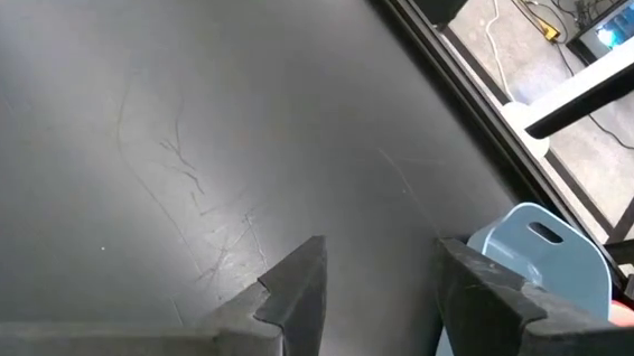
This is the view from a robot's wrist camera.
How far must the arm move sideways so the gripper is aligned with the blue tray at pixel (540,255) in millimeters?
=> Relative to the jaws, the side-to-side position of the blue tray at pixel (540,255) is 163 mm right.
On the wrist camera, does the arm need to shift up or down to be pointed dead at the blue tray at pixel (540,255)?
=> To aim directly at the blue tray at pixel (540,255), the end effector must shift, in its own camera frame, down.
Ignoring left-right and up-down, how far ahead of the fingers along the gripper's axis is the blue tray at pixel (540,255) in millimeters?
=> To be level with the blue tray at pixel (540,255), the gripper must still advance 184 mm.
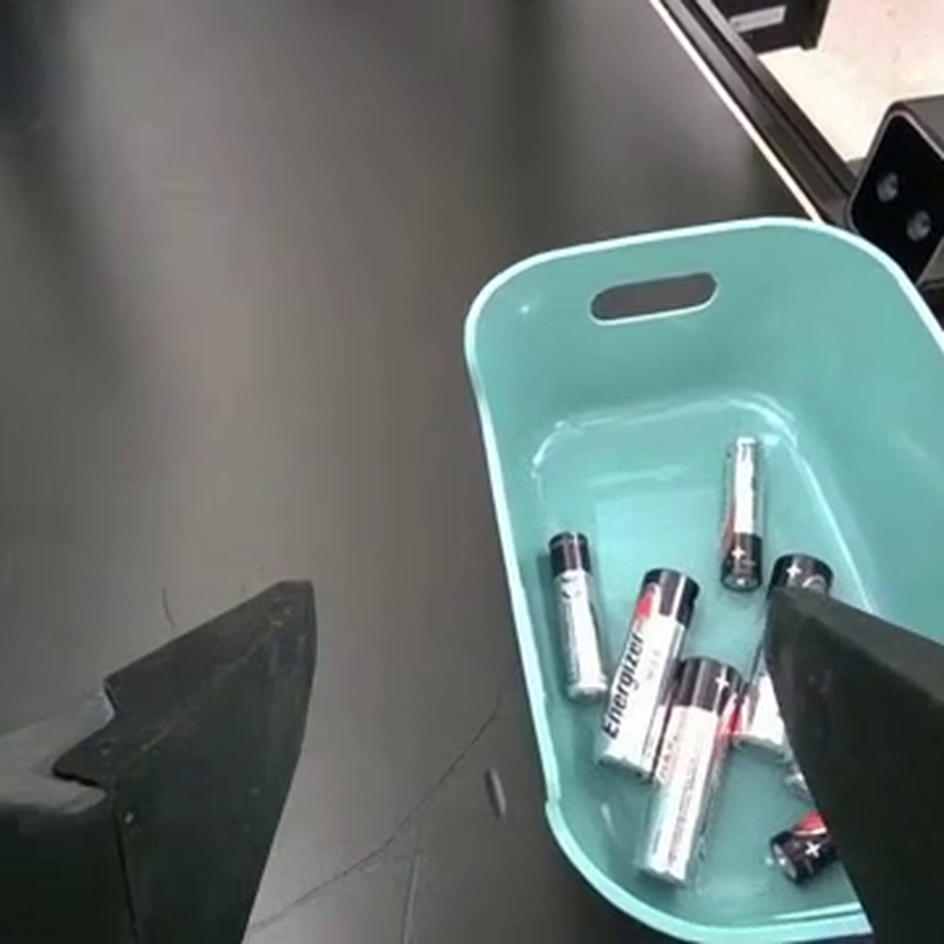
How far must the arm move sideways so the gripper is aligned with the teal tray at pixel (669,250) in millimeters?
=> Relative to the jaws, the side-to-side position of the teal tray at pixel (669,250) is 41 mm right.
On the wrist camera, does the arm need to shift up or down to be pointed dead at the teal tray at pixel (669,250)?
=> To aim directly at the teal tray at pixel (669,250), the end effector must shift, in its own camera frame, up.
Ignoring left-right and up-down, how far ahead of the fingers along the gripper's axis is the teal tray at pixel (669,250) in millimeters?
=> To be level with the teal tray at pixel (669,250), the gripper must still advance 125 mm.
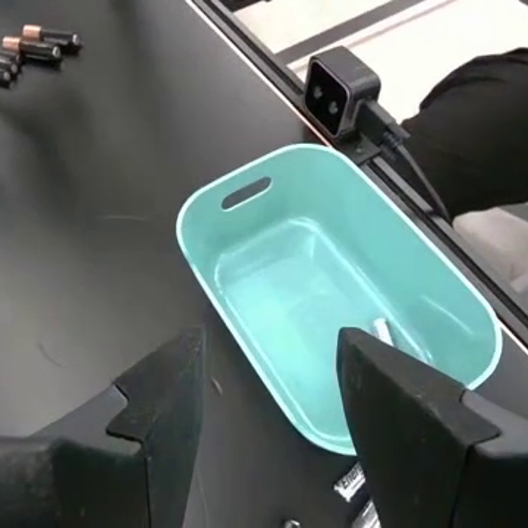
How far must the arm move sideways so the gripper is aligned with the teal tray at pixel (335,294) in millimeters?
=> Relative to the jaws, the side-to-side position of the teal tray at pixel (335,294) is 53 mm right.
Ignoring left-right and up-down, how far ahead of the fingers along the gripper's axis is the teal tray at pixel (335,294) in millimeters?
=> To be level with the teal tray at pixel (335,294), the gripper must still advance 170 mm.
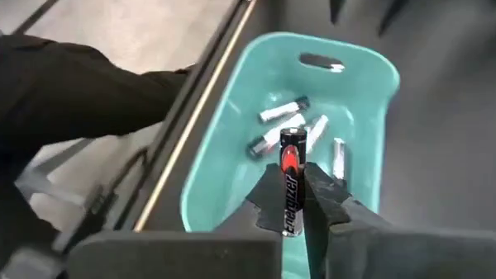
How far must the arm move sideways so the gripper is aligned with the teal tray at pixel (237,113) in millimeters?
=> Relative to the jaws, the side-to-side position of the teal tray at pixel (237,113) is 25 mm left.
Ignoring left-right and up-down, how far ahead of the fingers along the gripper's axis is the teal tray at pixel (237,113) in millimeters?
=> To be level with the teal tray at pixel (237,113), the gripper must still advance 83 mm.
